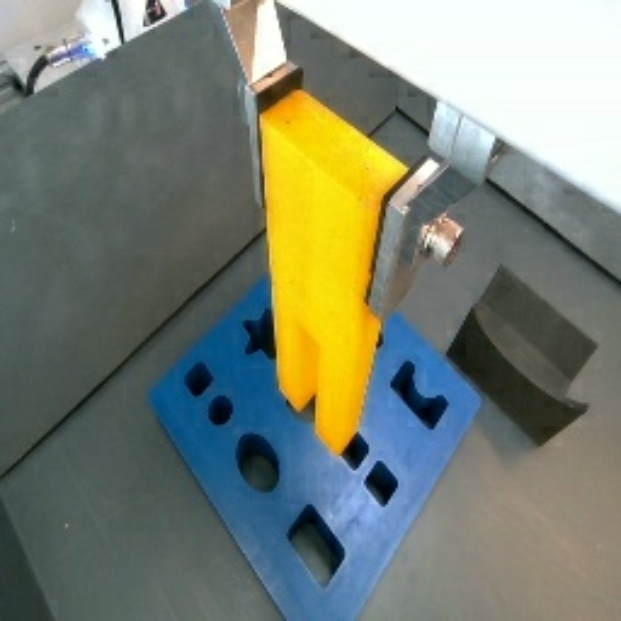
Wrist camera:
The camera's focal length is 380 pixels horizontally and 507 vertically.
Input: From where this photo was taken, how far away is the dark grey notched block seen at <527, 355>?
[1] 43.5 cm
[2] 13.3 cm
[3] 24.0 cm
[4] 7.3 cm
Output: [1]
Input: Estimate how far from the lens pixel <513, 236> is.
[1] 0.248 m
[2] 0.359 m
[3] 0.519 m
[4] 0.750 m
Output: [3]
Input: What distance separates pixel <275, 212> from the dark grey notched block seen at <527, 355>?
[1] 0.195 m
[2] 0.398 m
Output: [2]
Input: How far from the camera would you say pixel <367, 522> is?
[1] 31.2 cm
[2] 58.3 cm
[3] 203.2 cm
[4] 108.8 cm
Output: [1]
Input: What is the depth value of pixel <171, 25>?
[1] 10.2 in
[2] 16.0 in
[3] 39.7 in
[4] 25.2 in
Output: [2]
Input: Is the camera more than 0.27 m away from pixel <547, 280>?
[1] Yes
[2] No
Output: [1]
